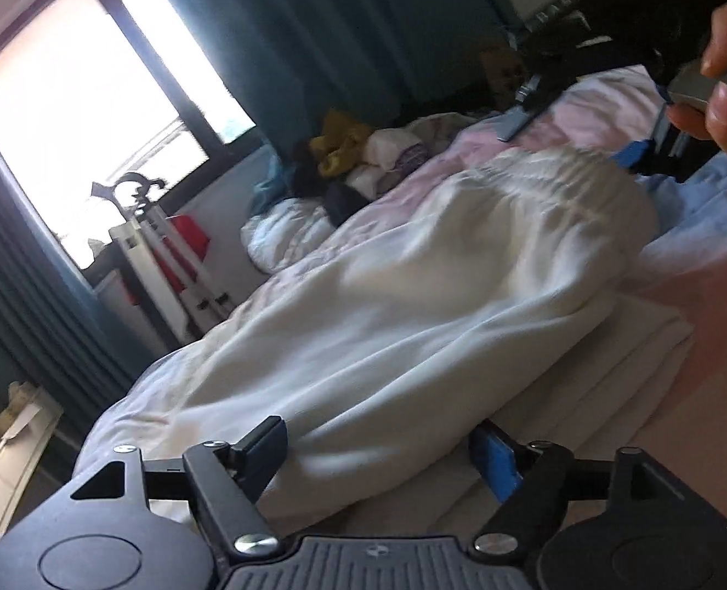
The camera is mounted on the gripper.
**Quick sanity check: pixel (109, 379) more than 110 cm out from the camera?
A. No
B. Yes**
B

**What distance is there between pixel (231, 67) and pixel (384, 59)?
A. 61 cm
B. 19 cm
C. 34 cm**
A

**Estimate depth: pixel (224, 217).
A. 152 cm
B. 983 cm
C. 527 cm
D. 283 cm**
A

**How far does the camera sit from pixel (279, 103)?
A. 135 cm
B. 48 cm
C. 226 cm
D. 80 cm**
A

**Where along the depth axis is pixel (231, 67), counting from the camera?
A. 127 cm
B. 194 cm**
A

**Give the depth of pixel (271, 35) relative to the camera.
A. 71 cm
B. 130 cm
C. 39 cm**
B

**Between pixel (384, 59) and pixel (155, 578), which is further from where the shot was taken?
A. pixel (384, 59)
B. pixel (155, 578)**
A

